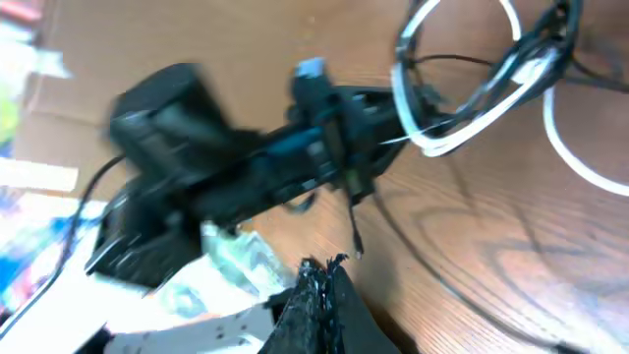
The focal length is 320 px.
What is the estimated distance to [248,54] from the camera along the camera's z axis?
0.88 m

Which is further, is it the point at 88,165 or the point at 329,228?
the point at 88,165

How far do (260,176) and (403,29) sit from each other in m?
0.48

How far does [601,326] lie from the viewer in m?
0.27

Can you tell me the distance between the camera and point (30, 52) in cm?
67.8

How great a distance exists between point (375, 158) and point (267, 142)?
0.266 ft

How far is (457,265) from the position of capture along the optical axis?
15.63 inches

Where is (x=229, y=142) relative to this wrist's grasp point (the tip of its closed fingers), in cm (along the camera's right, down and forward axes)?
(-5.4, -5.7, 11.7)

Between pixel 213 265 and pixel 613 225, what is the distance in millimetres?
932

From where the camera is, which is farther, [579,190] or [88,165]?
[88,165]

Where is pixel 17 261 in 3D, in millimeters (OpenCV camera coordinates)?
(-694, 202, 745)

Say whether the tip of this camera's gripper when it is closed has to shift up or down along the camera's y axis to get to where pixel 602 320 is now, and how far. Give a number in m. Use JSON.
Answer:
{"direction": "down", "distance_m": 0.090}

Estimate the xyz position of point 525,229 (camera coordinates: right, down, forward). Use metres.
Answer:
(0.229, 0.058, 0.339)

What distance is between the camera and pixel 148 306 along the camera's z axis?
0.91m

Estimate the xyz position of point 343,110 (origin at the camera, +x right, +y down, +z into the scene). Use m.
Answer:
(0.023, -0.047, 0.231)

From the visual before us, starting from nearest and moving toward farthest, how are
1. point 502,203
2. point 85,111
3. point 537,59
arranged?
1. point 537,59
2. point 502,203
3. point 85,111

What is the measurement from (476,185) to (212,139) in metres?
0.33

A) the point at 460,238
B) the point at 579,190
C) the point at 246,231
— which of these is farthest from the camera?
the point at 246,231

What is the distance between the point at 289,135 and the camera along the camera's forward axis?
0.23m

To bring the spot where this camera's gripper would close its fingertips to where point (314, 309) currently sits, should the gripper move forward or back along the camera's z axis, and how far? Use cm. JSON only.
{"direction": "back", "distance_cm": 2.4}

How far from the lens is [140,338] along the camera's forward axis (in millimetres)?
377

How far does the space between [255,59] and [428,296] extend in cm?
74.6

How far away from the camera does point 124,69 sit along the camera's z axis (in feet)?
2.49

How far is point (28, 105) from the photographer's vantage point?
27.33 inches

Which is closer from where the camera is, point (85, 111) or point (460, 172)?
point (460, 172)

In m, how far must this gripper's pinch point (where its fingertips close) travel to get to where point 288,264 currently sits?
0.69

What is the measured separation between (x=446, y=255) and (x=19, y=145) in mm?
891
